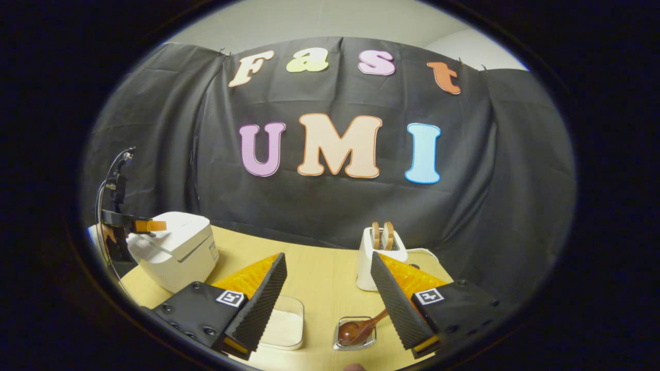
Q: Is the surface at (340,232) at less than 0.43 metres from the camera?
A: no
Q: How far from the camera would you say the surface at (428,124) is? Answer in m. No need to be exact. Digits only.
A: 0.64
Q: Please give distance of the surface at (340,232) from the surface at (197,201). Answer in m. No need to be exact. Digits only.
A: 0.88
